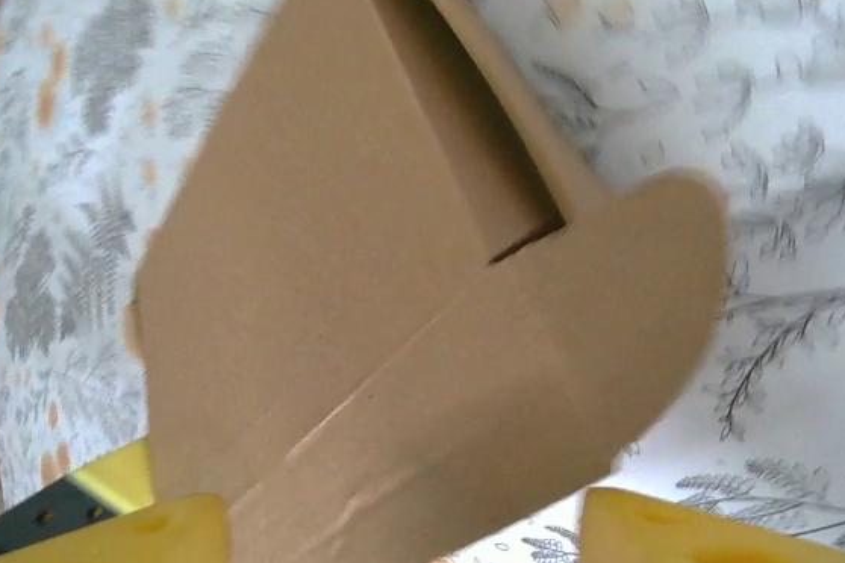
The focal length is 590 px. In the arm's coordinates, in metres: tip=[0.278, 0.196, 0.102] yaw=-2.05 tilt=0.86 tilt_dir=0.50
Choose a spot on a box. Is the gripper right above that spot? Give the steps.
Box: pixel (362, 312)
Where the gripper would land: (642, 421)
Gap right in the picture ≈ -0.046 m
Gap up in the picture ≈ 0.031 m
Picture right, in the arm's axes = (cos(yaw), sin(yaw)) = (cos(-2.05), sin(-2.05)) = (-0.461, -0.887)
Picture up, in the arm's axes = (-sin(yaw), cos(yaw)) = (0.887, -0.461)
Move = gap right × picture right + gap up × picture up = -0.046 × (-0.461, -0.887) + 0.031 × (0.887, -0.461) = (0.049, 0.027) m
New position = tip + move = (0.278, 0.196) + (0.049, 0.027) = (0.327, 0.223) m
Distance to move = √(0.049² + 0.027²) = 0.056 m
Lined up (within 0.02 m)? 0.056 ≥ 0.02, so no
